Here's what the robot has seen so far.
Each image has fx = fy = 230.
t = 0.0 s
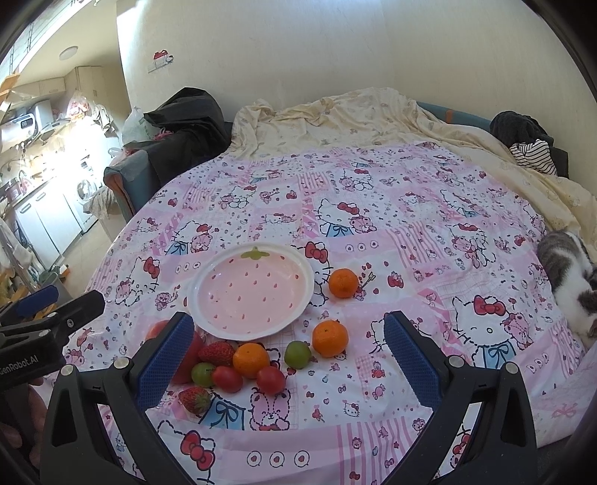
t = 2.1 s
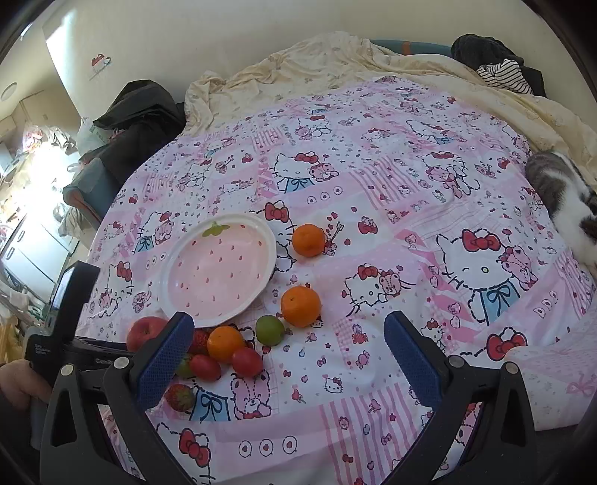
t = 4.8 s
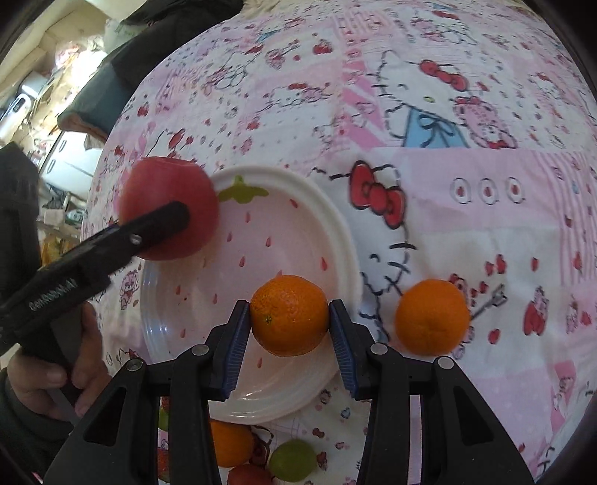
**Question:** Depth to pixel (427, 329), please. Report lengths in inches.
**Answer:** 3.6

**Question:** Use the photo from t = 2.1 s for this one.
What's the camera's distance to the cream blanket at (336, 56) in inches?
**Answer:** 38.8

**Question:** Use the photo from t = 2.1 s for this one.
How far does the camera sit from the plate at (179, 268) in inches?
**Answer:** 13.8

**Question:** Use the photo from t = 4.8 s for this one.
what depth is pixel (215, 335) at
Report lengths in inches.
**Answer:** 3.4

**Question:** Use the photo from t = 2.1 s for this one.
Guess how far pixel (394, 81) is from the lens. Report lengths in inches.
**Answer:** 25.9

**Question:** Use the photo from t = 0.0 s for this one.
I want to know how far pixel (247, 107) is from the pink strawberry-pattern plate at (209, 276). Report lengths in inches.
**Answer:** 53.1

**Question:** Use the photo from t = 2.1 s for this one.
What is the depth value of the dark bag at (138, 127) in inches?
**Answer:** 32.8

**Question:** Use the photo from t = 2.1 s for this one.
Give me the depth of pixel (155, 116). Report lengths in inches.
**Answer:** 35.9

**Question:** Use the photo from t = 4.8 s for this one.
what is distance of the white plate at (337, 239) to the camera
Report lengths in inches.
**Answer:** 5.3

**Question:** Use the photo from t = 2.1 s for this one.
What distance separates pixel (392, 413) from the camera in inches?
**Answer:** 5.8

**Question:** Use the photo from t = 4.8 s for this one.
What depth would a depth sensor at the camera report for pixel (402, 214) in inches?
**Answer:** 5.1

